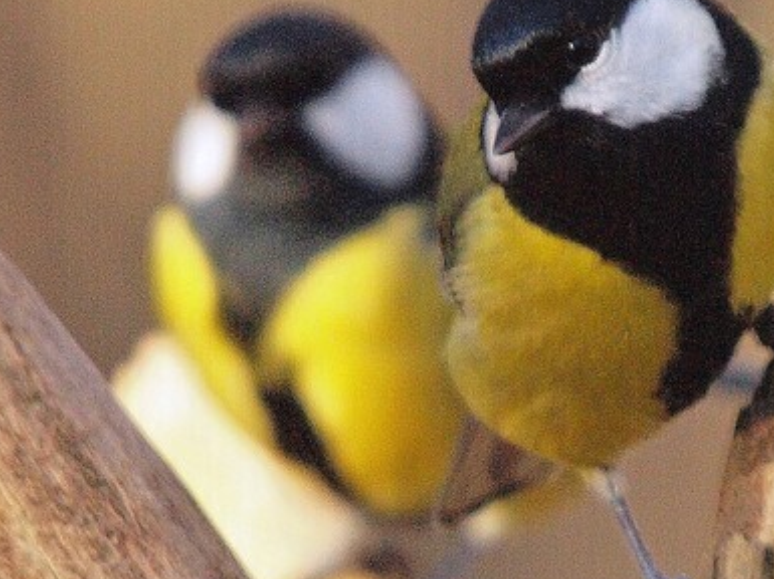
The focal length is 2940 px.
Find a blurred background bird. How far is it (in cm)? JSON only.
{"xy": [312, 256], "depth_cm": 44.1}
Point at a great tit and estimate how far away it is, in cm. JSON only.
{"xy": [620, 230], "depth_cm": 31.0}
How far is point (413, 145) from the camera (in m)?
0.442
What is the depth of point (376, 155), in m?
0.440
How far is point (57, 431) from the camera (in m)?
0.301
